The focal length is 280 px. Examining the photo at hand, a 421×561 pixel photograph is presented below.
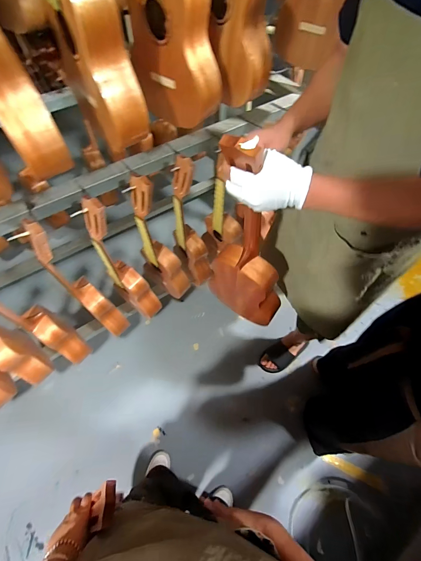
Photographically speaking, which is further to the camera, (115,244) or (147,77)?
(115,244)

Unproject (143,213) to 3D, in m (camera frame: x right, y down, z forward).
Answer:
(-0.184, -0.187, 0.773)

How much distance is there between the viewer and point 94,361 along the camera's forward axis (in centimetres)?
132.8

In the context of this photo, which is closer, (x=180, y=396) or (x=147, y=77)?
(x=147, y=77)

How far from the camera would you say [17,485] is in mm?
1269

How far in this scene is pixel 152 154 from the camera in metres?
0.83

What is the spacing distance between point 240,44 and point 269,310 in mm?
636

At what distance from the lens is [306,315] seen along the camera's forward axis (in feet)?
2.95

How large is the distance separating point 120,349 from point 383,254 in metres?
1.18

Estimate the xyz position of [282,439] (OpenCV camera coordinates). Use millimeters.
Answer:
(283, 620, 1108)

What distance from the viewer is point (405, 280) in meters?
1.56

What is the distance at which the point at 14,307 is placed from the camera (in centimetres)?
139.9

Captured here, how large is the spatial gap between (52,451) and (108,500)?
93.7 cm

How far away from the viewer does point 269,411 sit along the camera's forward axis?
1.19 meters

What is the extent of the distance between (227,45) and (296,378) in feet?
3.90

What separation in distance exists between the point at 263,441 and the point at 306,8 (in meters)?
1.38

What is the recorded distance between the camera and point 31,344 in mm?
937

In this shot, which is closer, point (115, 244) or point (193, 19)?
point (193, 19)

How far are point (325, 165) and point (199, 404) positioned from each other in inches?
41.86

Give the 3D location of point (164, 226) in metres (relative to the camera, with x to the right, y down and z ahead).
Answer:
(-0.275, -0.328, 1.680)

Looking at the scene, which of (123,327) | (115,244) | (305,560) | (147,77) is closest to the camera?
(305,560)

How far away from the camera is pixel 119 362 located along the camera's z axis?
4.406ft

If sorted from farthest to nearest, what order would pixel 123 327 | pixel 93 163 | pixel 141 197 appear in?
1. pixel 93 163
2. pixel 123 327
3. pixel 141 197
